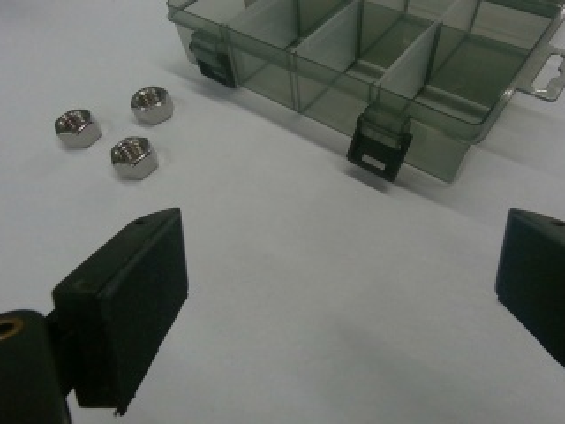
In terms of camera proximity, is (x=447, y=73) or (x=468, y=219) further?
(x=447, y=73)

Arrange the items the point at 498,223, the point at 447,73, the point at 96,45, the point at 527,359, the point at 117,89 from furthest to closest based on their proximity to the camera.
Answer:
the point at 96,45, the point at 117,89, the point at 447,73, the point at 498,223, the point at 527,359

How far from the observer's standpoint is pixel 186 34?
0.775 ft

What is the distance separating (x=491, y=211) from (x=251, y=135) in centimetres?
13.4

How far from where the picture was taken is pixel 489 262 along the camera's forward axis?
0.167 meters

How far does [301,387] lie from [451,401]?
0.183 ft

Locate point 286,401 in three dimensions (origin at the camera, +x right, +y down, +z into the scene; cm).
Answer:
(0.2, 7.1, 14.3)

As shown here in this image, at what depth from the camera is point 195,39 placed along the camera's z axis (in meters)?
0.225

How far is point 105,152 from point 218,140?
0.065 metres

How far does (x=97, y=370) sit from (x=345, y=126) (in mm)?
171

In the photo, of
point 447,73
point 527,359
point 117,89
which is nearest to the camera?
point 527,359

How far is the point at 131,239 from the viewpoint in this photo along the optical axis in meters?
0.080

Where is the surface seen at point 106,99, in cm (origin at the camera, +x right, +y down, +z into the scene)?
(-11.3, -7.2, 25.3)

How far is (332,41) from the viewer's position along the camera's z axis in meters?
0.220

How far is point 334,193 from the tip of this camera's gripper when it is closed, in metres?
0.085

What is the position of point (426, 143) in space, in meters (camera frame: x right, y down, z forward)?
(0.068, -0.032, 0.178)

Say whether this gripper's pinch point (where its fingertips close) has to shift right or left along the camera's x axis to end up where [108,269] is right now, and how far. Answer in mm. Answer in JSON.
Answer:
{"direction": "left", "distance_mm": 46}

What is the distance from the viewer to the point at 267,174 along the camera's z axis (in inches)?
8.07

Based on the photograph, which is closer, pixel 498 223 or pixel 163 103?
pixel 498 223

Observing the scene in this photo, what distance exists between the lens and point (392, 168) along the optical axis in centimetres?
18.8

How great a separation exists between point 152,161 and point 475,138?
0.161 metres

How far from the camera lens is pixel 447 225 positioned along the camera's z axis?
179mm

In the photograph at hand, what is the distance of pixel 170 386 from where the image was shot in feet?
0.493

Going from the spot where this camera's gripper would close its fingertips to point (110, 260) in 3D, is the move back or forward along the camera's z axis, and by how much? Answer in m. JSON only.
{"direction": "back", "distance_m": 0.039}

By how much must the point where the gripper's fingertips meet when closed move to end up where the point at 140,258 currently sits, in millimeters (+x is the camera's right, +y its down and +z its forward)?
(-42, 2, -37)

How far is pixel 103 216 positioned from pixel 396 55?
19.5 centimetres

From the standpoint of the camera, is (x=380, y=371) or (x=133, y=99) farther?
(x=133, y=99)
